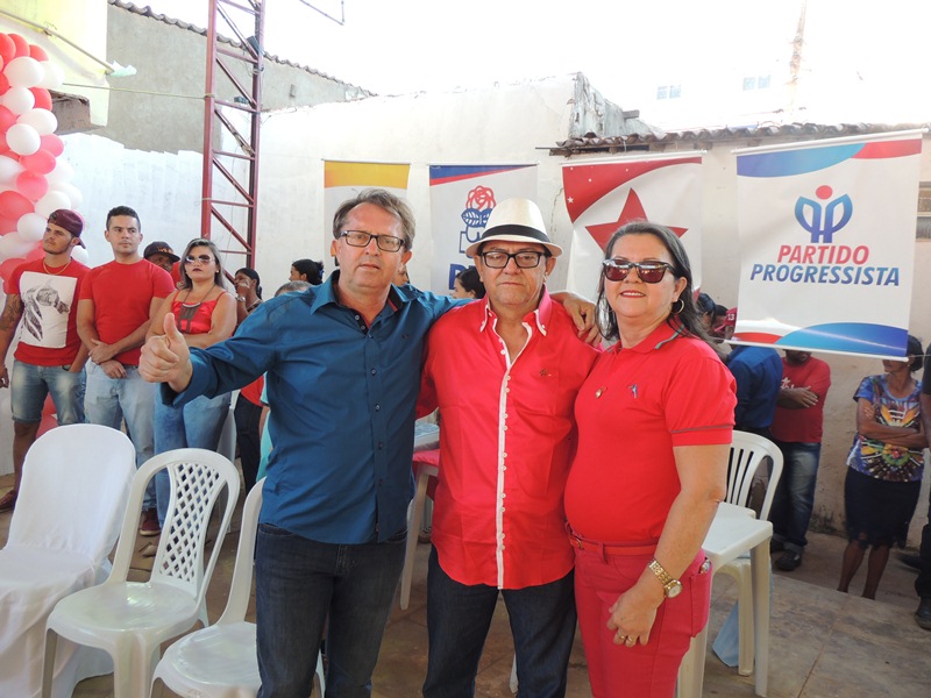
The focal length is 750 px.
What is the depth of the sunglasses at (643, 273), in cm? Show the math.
Edge pixels: (602, 265), (673, 269)
Real size ≈ 16.6 cm
Size in the image = √((673 − 602)² + (269 − 265)²) = 71 px
Distance from the camera = focal length × real size / size in the image = 750 × 16.6 / 71 = 175.4 cm
